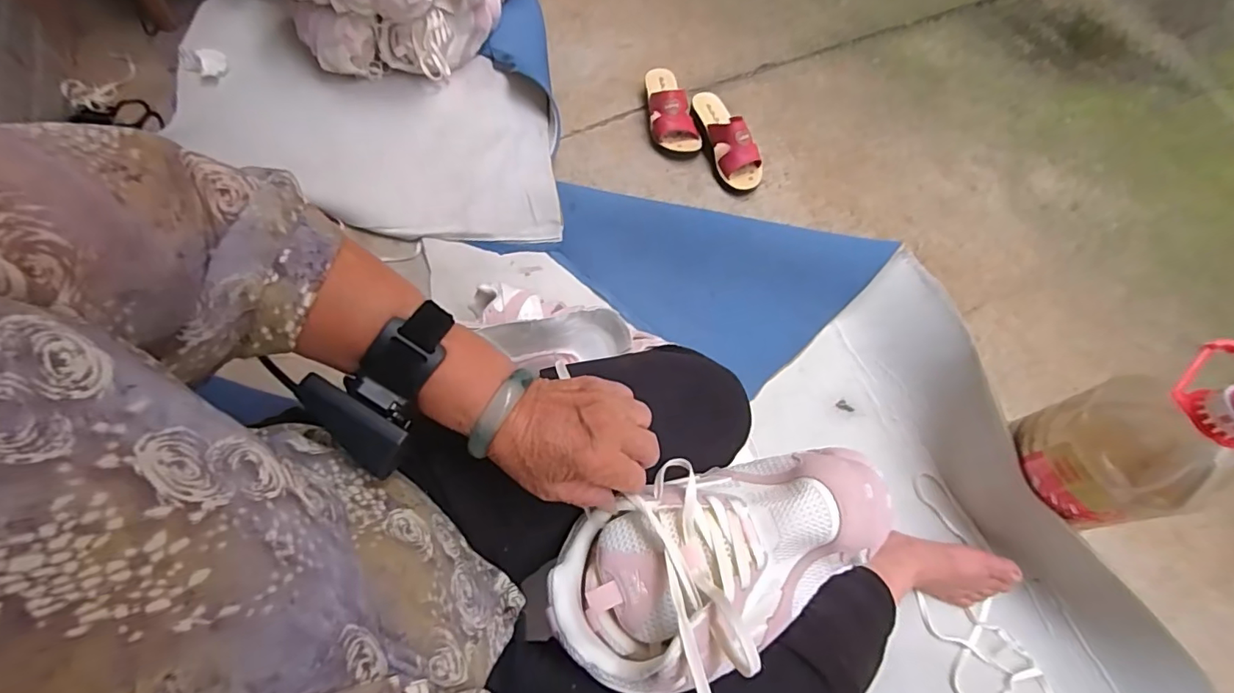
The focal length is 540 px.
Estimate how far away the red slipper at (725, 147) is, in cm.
104.9
